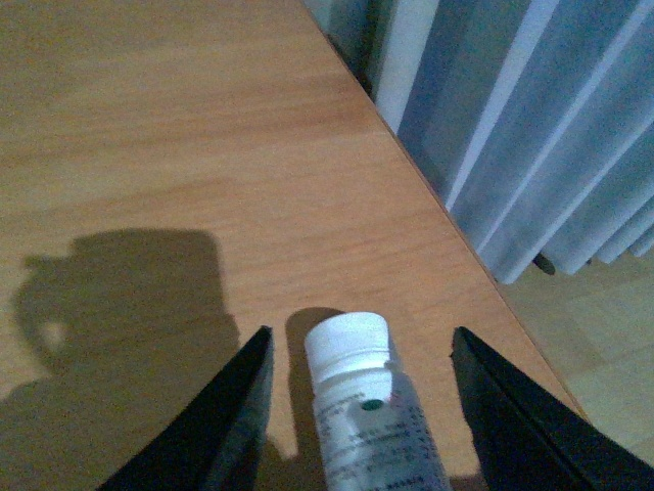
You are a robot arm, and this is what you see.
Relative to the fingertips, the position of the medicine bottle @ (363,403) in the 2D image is lower.
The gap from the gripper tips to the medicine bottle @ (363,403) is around 17 mm.
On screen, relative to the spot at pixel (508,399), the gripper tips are higher.
